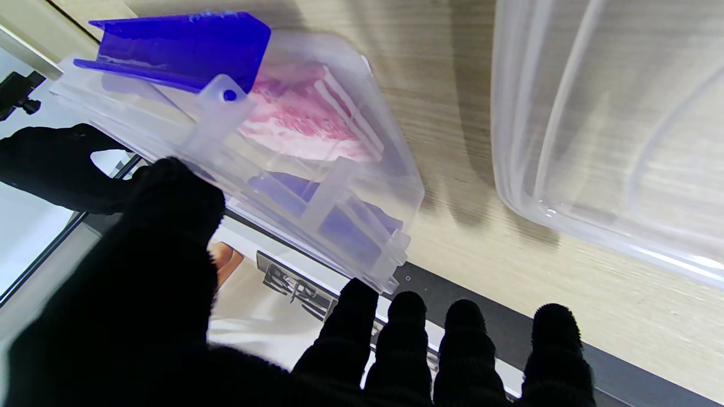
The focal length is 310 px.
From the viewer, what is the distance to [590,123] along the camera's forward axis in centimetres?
8.3

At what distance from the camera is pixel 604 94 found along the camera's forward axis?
0.074 m

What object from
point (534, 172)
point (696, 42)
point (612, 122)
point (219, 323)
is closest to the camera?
point (696, 42)

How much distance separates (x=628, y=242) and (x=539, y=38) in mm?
93

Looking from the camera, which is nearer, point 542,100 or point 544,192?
point 542,100

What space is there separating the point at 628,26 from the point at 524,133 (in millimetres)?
40

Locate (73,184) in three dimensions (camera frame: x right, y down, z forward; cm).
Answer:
(-31.9, -2.3, 33.0)

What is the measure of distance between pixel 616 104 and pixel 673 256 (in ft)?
0.251

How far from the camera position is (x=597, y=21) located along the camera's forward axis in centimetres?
6.2

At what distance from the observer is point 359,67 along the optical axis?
111 mm

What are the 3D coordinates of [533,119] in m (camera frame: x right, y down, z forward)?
(0.049, -0.026, 0.091)

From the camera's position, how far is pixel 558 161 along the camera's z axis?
0.329ft

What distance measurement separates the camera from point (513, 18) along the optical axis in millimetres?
70

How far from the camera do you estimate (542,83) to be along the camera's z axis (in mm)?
80

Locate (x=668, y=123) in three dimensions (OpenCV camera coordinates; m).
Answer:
(0.071, -0.020, 0.072)

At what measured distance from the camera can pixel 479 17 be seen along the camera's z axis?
77 mm

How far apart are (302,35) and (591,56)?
0.091 m

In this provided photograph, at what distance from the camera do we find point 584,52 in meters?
0.068

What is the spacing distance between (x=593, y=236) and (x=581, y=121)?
2.49 inches

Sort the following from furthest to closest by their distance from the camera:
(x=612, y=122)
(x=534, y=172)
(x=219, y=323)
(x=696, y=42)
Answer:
(x=219, y=323)
(x=534, y=172)
(x=612, y=122)
(x=696, y=42)

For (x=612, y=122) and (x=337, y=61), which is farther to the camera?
(x=337, y=61)

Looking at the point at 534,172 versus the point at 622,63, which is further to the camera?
the point at 534,172

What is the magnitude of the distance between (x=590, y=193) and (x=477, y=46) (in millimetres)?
65
